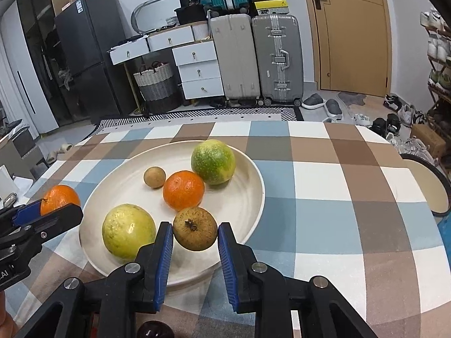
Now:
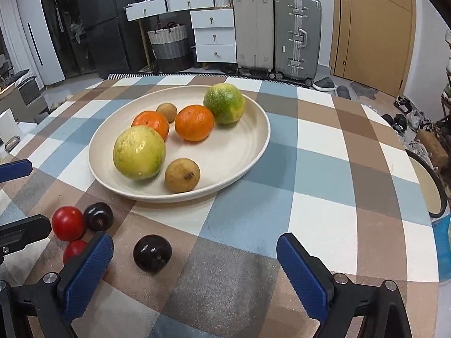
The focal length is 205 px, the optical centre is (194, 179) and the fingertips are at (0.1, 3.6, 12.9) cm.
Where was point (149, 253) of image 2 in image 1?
out of view
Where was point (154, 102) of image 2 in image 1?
[142, 165]
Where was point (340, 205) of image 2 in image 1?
[346, 256]
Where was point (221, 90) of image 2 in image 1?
[208, 151]
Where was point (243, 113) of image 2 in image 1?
[234, 170]
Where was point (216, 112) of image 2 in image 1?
[205, 175]
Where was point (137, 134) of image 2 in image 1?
[124, 214]
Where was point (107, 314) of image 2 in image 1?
out of view
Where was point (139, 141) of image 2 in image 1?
[128, 221]
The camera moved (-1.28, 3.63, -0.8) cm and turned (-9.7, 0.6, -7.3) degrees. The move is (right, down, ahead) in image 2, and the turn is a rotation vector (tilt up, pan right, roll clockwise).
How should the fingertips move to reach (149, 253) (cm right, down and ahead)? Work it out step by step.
Match in image 1: out of view, so can't triangulate
Estimated depth ≈ 13.2 cm
Right of the camera ≈ -3.1 cm
Down from the camera ≈ 5.1 cm
Offset = (right, down, depth) - fingertips = (-3.1, 5.1, 13.2) - (0.1, 3.6, 12.9) = (-3.2, 1.5, 0.3) cm
Between the fingers? maybe
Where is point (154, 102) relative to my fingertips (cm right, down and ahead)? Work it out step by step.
Match in image 1: (142, 165)
Lens distortion: too large to triangulate
Estimated depth ≈ 29.3 cm
Right of the camera ≈ -6.1 cm
Down from the camera ≈ -11.7 cm
Offset = (right, down, depth) - fingertips = (-6.1, -11.7, 29.3) - (0.1, 3.6, 12.9) = (-6.2, -15.3, 16.4) cm
Between the fingers? no
